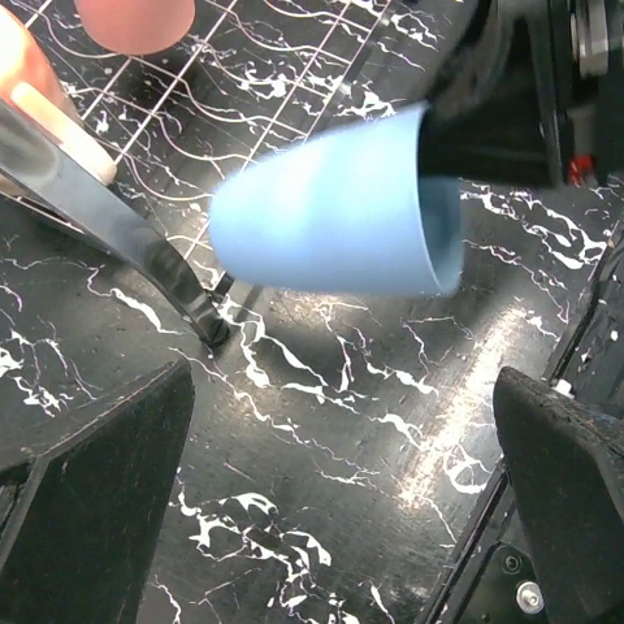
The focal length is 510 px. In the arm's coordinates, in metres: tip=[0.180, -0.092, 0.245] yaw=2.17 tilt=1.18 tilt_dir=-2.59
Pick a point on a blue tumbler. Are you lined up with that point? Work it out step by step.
Blue tumbler: at (332, 215)
Spot straight below the gripper: (308, 436)
Error right in the picture: about -0.001 m
Error up in the picture: about 0.067 m
Picture right, in the arm's axes = (cos(yaw), sin(yaw)) = (cos(2.17), sin(2.17)) = (-0.564, 0.826)
Picture up, in the arm's axes = (-sin(yaw), cos(yaw)) = (-0.826, -0.564)
Move = error right * picture right + error up * picture up = -0.001 * (-0.564, 0.826) + 0.067 * (-0.826, -0.564) = (-0.055, -0.039) m
Goal = tip + move = (0.180, -0.092) + (-0.055, -0.039) = (0.125, -0.131) m
Length of the move = sqrt((-0.055)^2 + (-0.039)^2) = 0.067 m
Lined up (within 0.02 m)? 0.067 >= 0.02, so no
